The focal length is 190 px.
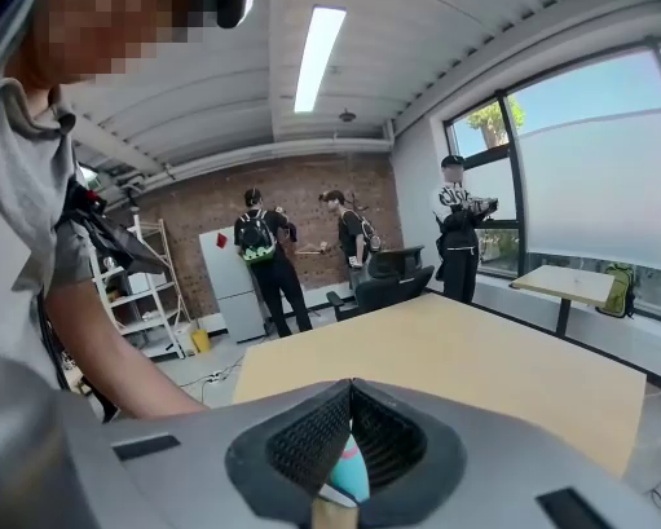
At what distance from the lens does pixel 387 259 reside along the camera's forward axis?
3.006 feet

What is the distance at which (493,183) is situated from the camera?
1727mm

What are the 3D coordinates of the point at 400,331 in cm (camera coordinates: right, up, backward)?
(26.6, -25.8, -69.0)

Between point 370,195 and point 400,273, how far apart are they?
2.403m

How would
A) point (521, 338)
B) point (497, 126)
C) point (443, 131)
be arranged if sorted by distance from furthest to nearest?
point (443, 131) > point (497, 126) > point (521, 338)

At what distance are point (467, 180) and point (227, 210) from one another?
3.182m

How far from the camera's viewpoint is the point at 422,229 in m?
2.736

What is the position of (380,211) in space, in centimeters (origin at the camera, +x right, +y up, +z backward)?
(81.0, 88.0, -308.6)

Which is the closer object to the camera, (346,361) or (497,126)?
(346,361)

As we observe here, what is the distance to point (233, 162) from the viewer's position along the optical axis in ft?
7.530

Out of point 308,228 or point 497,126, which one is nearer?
point 497,126

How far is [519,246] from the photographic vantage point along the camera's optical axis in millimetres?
1529

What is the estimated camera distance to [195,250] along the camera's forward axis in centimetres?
244.3

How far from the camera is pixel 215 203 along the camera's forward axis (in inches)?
96.38

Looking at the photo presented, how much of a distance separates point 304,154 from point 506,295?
3132 millimetres

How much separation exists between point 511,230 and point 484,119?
134.4 centimetres

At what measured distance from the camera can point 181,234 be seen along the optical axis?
7.749 feet
